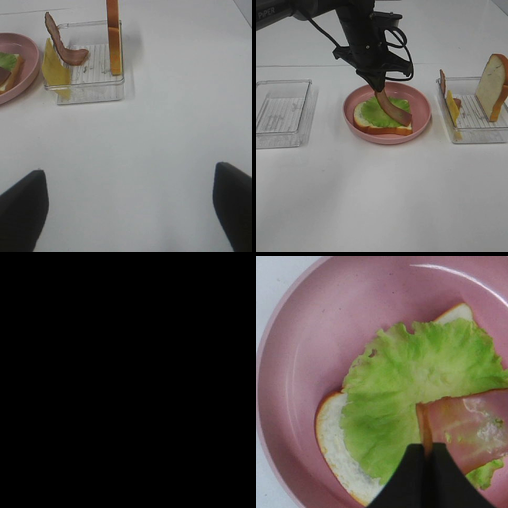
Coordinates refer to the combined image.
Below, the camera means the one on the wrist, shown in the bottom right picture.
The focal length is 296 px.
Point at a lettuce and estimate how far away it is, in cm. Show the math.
Location: (407, 388)
Edge pixels: (344, 435), (483, 329)
Size in pixels = sqrt((483 - 344)^2 + (435 - 329)^2) = 175 px
True size: about 11.2 cm
Distance from the camera = focal length * true size / size in pixels = 296 * 11.2 / 175 = 18.9 cm
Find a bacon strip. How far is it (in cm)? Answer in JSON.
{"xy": [479, 427], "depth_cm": 16.6}
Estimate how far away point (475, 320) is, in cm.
20.8
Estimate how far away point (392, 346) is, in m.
0.19
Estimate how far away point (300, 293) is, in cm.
18.3
